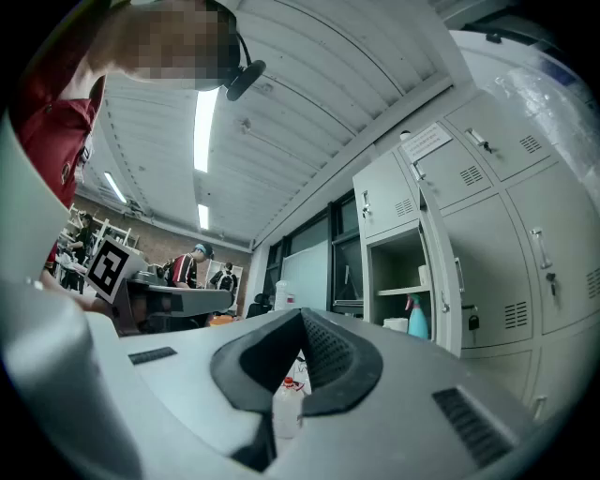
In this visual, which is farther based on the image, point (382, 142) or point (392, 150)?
point (382, 142)

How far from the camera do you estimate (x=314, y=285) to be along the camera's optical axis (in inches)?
82.94

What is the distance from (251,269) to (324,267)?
10.439 ft

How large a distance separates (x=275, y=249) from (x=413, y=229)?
12.860 feet

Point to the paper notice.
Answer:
(428, 142)

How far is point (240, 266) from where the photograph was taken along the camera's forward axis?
4605 mm

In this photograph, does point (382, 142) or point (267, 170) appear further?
point (267, 170)

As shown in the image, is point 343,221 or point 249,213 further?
point 249,213

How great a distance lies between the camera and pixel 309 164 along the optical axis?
6.548 ft

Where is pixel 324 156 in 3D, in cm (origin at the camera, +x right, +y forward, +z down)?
(33.6, 184.3, -117.7)

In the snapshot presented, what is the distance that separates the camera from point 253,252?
4.843 metres

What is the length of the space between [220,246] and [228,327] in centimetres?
527.2

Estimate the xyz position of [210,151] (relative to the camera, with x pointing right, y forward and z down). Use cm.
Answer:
(-141.2, 178.4, -135.9)

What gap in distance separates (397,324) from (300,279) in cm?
213.1

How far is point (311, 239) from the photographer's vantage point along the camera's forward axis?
2715mm

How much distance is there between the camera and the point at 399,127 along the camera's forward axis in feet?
3.571

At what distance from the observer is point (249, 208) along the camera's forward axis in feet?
10.234

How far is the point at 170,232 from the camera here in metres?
3.827
